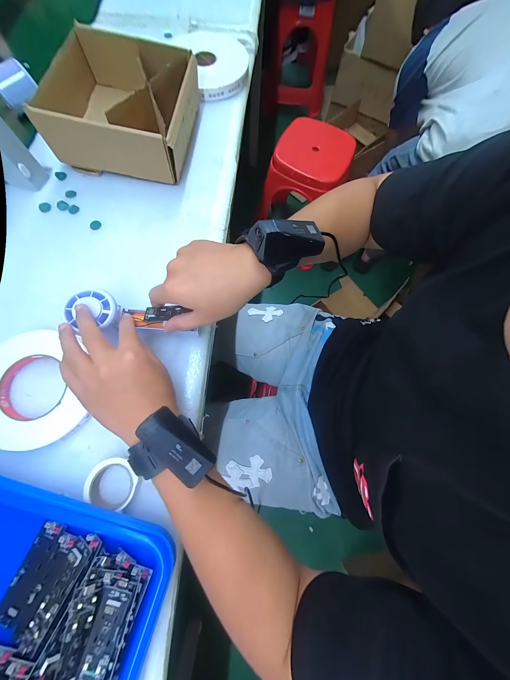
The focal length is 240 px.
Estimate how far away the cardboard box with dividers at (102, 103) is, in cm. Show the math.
Edge pixels: (28, 102), (190, 141)
Actual size ~ 26.3 cm
Apparent size = sqrt((190 - 28)**2 + (141 - 102)**2) = 167 px
Distance = focal length * actual size / apparent size = 240 * 26.3 / 167 = 37.8 cm
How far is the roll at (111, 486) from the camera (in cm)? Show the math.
Edge pixels: (119, 457), (102, 508)
Actual size ~ 6.1 cm
Apparent size = sqrt((119 - 102)**2 + (508 - 457)**2) = 54 px
Distance = focal length * actual size / apparent size = 240 * 6.1 / 54 = 27.1 cm
